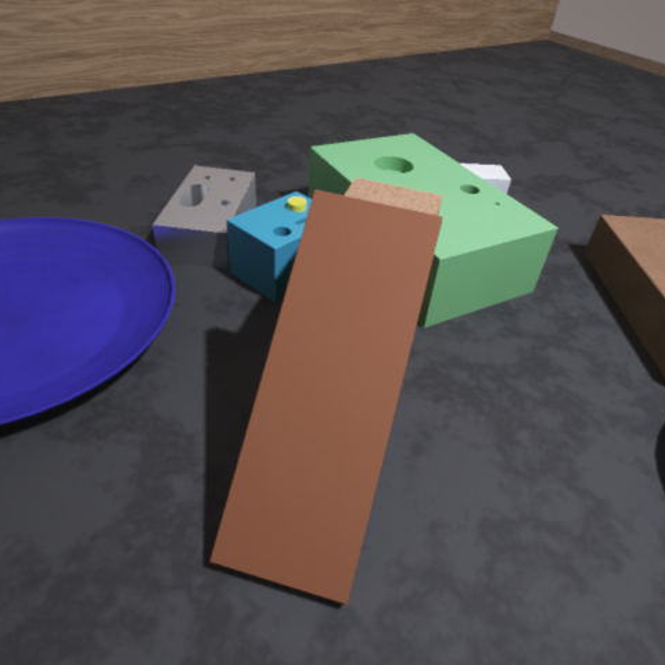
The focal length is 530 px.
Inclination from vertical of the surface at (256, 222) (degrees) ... 90
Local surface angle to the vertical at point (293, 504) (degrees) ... 48
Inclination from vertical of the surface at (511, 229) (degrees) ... 90
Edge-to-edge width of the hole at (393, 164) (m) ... 0.04
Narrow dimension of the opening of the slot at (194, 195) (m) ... 0.02
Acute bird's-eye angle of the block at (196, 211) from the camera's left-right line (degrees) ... 85
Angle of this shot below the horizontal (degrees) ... 41
